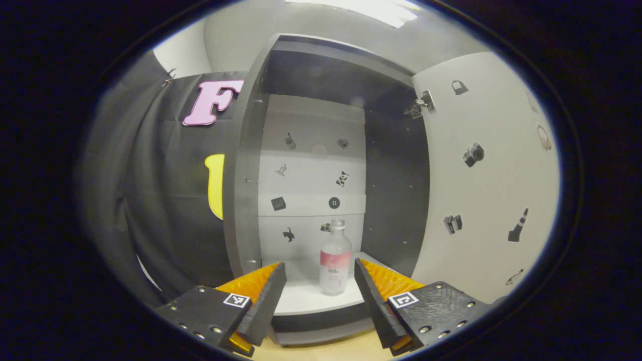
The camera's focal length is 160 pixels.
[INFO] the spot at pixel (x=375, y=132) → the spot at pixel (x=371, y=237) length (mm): 417
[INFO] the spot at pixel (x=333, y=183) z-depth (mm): 528
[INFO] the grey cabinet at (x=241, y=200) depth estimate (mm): 198
